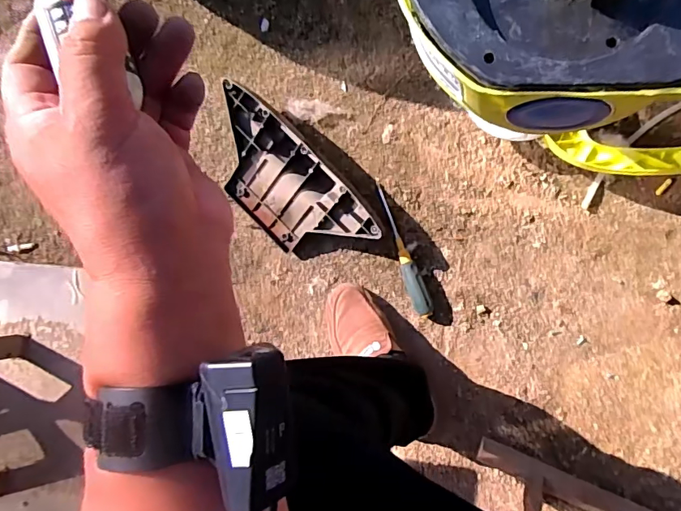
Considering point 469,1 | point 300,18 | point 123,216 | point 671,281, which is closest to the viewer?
point 123,216

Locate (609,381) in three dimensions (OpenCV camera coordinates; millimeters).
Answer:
(419, 196, 680)

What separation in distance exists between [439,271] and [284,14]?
19.39 inches

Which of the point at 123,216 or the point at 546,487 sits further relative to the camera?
the point at 546,487

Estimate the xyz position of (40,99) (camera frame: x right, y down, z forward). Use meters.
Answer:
(-0.135, -0.072, 0.239)

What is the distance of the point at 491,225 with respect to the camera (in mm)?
725

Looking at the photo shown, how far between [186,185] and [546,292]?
62.2cm

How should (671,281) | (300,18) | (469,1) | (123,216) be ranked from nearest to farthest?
(123,216)
(469,1)
(671,281)
(300,18)

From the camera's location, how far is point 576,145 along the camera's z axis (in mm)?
649

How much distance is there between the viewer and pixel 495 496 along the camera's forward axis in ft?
2.331

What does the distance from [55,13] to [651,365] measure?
2.599ft

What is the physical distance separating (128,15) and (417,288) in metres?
0.546

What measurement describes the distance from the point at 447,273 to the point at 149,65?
0.561 meters

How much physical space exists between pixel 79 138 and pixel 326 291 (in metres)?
0.584

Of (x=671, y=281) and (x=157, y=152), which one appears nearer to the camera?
(x=157, y=152)

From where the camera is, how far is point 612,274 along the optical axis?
68.2cm

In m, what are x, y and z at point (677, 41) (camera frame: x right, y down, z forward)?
(0.226, -0.143, 0.287)

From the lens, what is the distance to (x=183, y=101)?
0.282 meters

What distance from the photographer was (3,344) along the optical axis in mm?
832

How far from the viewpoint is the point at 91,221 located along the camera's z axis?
219 millimetres

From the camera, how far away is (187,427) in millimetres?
228

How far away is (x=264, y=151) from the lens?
765 mm

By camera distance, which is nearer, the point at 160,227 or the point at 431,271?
the point at 160,227
